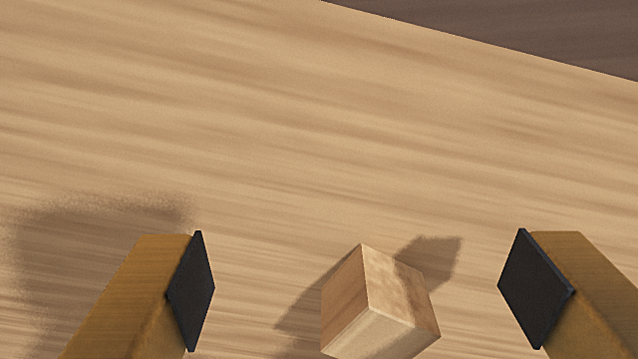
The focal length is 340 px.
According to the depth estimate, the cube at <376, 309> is 0.094 m from the camera.
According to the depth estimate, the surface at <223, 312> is 0.138 m from the camera.
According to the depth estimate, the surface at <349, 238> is 0.115 m from the camera.
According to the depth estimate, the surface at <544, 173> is 0.099 m from the camera.
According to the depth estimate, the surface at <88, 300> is 0.136 m from the camera.
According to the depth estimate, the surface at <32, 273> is 0.128 m from the camera.
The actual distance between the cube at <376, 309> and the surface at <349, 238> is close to 0.027 m.
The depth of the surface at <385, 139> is 0.095 m.
